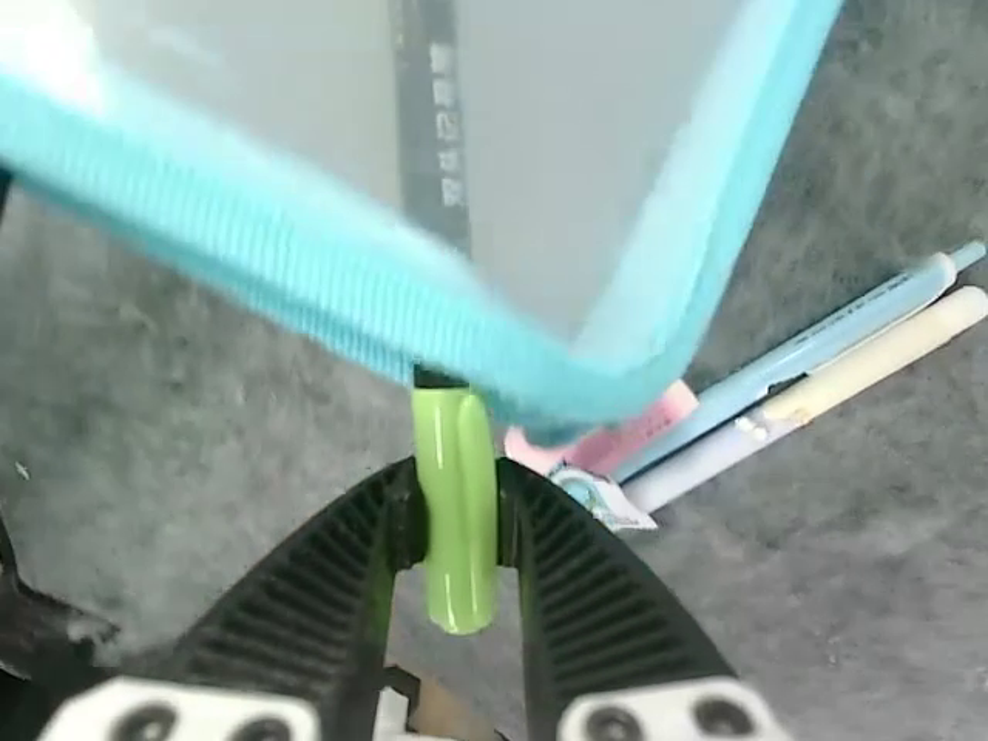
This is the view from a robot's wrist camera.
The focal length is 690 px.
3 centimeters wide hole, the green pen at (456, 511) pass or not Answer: Yep.
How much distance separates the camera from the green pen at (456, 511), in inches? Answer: 4.8 inches.
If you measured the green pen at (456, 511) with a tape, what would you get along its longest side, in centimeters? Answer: 4.6 centimeters.
